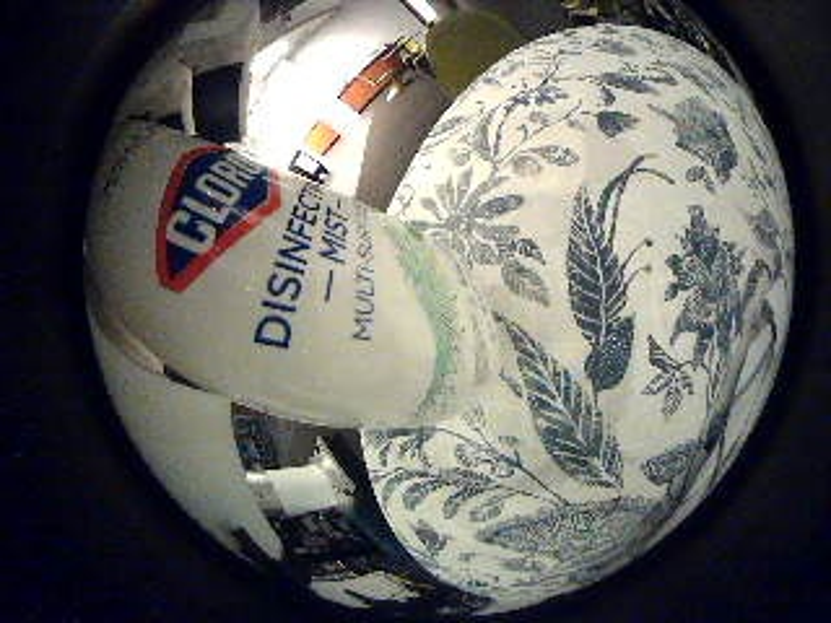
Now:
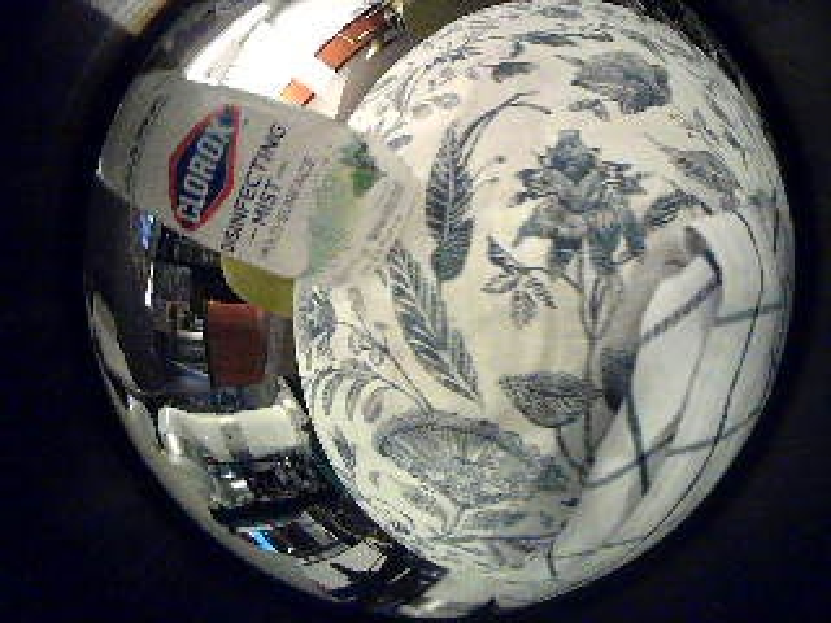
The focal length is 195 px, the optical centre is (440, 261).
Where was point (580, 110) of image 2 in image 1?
[694, 180]
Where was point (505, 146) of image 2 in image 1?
[648, 225]
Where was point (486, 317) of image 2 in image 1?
[641, 418]
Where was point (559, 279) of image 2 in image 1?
[698, 367]
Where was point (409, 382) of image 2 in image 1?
[545, 489]
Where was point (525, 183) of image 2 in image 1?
[674, 272]
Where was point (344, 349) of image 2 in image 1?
[447, 457]
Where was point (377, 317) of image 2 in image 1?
[507, 431]
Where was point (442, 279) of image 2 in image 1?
[600, 387]
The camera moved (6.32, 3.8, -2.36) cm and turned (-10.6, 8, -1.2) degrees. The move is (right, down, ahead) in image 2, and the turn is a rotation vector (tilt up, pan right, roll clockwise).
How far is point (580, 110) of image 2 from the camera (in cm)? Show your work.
In image 1: (694, 180)
Lens distortion: too large to triangulate
Depth ≈ 8.5 cm
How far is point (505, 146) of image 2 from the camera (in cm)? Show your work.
In image 1: (648, 225)
Lens distortion: too large to triangulate
Depth ≈ 10.4 cm
